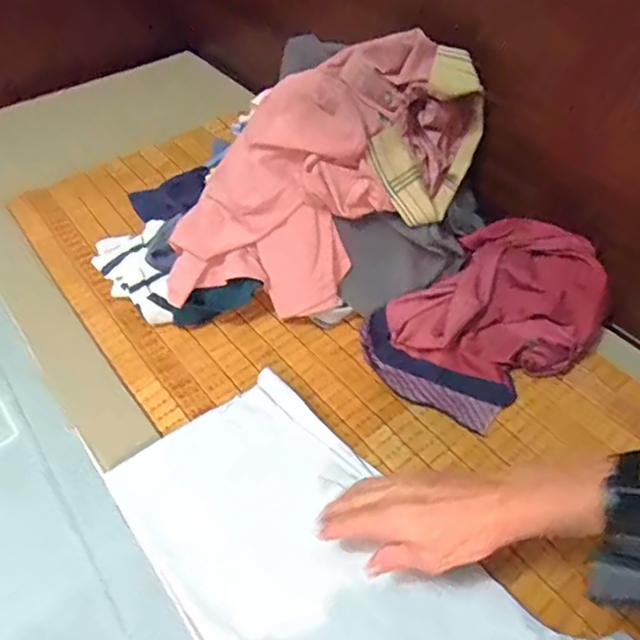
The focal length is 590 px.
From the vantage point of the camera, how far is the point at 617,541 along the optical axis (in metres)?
0.40

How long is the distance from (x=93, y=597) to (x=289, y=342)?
57.9 cm

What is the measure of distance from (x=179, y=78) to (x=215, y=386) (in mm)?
805

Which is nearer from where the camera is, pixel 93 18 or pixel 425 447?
pixel 425 447

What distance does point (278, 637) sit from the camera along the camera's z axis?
504mm

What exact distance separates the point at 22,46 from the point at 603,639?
1.37m

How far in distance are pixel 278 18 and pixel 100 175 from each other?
0.42 metres

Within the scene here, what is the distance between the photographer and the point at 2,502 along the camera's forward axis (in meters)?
1.20

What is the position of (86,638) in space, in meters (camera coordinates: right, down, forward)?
(-0.358, 0.489, 0.909)

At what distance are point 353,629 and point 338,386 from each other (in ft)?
0.86

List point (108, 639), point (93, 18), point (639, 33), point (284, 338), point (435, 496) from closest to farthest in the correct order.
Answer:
point (435, 496), point (639, 33), point (284, 338), point (108, 639), point (93, 18)

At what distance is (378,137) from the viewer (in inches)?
27.91

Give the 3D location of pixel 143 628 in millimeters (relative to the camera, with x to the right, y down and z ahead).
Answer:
(-272, 474, 911)

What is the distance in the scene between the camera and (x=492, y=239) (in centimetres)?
75.3

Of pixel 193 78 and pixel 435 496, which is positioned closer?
pixel 435 496

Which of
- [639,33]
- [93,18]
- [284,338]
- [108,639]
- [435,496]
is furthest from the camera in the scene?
[93,18]

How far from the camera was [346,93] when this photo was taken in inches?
27.20

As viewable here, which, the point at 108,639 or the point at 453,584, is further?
the point at 108,639

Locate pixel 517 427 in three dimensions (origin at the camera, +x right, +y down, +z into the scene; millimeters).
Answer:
(217, 118, 648)

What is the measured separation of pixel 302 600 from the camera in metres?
0.53

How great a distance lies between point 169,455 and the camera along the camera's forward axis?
0.63 m

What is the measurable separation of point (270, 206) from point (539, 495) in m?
0.45

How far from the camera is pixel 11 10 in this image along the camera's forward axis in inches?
45.59
